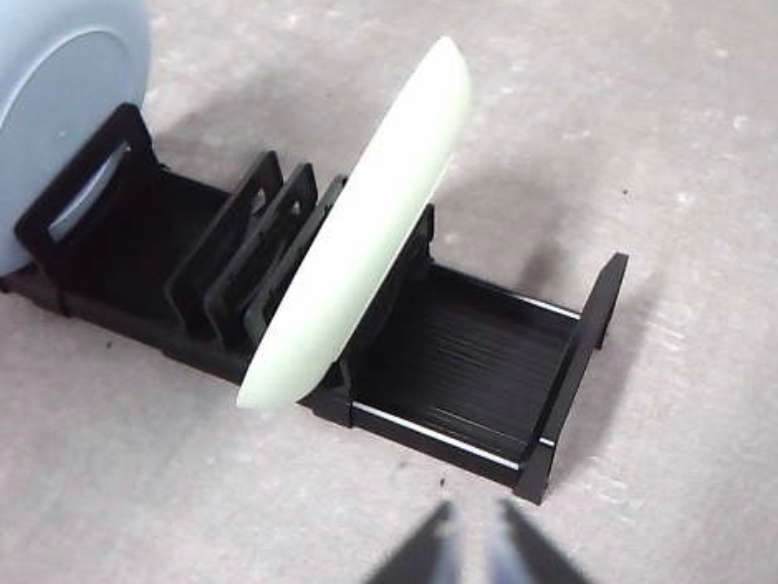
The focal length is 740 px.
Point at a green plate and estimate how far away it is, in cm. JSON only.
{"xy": [361, 227], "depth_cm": 27.0}
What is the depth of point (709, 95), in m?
0.553
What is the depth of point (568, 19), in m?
0.592
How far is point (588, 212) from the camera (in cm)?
50.1
